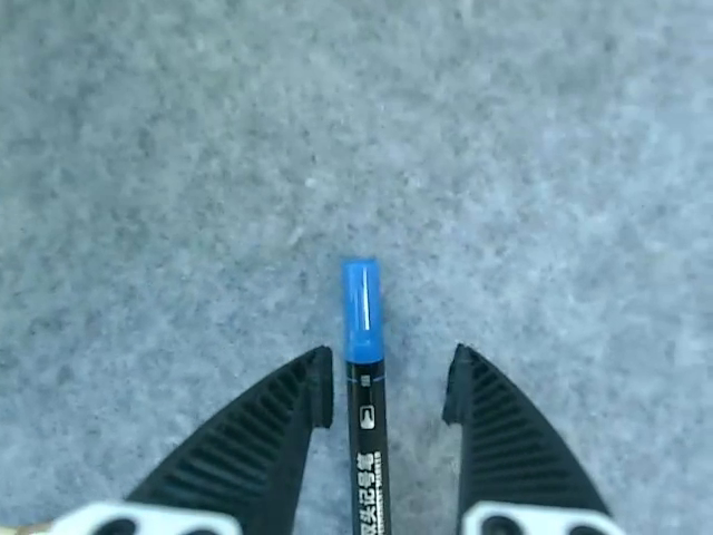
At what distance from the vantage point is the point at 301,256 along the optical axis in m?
0.136

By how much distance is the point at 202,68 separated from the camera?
5.18 inches

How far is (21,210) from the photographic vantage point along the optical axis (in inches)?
5.88

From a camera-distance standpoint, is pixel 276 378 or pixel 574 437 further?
pixel 574 437

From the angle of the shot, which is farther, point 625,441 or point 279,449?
point 625,441

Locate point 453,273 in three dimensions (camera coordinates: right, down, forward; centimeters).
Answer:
(2.2, 0.1, 13.0)

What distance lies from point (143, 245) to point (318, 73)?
0.070 metres

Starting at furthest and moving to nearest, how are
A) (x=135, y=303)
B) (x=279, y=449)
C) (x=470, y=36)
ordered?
(x=135, y=303)
(x=470, y=36)
(x=279, y=449)

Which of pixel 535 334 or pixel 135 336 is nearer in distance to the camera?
pixel 535 334

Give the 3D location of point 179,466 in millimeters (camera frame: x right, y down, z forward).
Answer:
(-33, 34, 87)

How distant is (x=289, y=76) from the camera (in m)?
0.128

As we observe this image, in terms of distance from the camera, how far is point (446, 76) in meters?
0.121

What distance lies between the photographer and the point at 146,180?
0.140 m

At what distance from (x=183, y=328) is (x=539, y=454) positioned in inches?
4.06

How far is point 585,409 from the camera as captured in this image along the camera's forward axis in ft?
0.430

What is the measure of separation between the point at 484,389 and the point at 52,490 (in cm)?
15.3

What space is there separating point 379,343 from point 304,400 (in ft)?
0.079

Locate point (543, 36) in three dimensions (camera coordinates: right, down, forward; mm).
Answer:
(40, -53, 116)

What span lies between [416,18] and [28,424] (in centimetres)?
17.2

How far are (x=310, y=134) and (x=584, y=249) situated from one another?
0.074 meters

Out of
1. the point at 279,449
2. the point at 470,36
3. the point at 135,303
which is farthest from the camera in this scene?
the point at 135,303

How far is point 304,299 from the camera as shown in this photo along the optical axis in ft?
0.454

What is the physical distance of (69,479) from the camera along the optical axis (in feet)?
0.546
